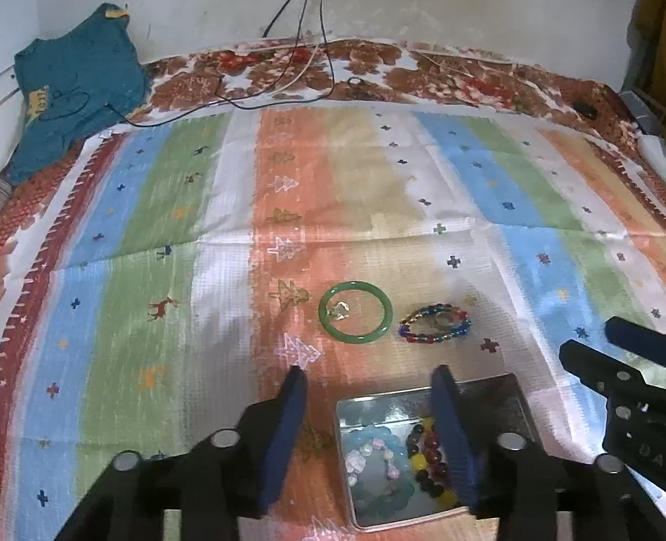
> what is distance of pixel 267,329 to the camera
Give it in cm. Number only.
32.0
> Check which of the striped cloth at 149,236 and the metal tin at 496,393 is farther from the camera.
striped cloth
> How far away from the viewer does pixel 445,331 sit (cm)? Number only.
32.9
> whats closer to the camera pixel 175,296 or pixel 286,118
pixel 175,296
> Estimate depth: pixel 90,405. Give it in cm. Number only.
25.1
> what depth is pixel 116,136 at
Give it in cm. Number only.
59.4
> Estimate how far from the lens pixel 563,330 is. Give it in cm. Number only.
32.8
